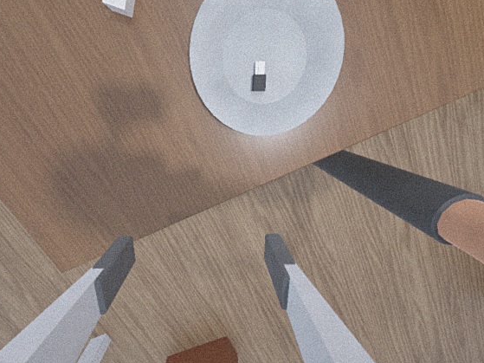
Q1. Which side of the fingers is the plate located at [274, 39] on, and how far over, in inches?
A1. right: 3.4 inches

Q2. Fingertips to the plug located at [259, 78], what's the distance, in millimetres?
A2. 266 millimetres

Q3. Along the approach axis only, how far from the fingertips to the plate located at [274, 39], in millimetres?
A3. 240 millimetres

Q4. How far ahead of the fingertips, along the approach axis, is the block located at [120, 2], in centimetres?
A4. 22.3 centimetres

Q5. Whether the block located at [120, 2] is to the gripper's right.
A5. no

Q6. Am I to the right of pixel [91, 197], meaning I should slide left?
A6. yes

